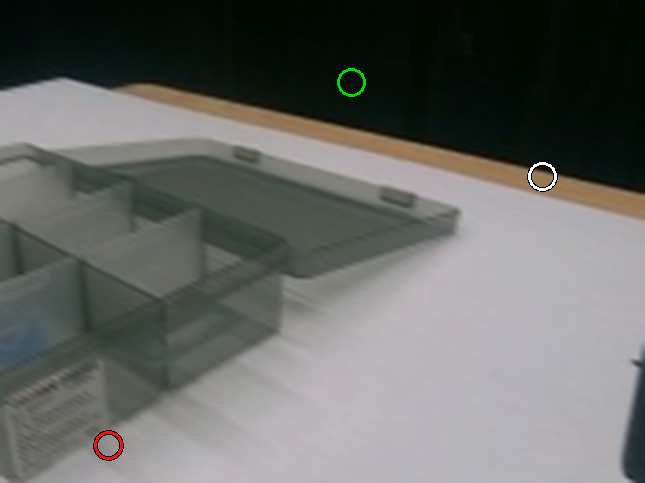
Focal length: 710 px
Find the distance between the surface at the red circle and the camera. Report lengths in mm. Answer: 221
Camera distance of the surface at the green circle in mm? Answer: 1602
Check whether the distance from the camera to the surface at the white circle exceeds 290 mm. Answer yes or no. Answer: yes
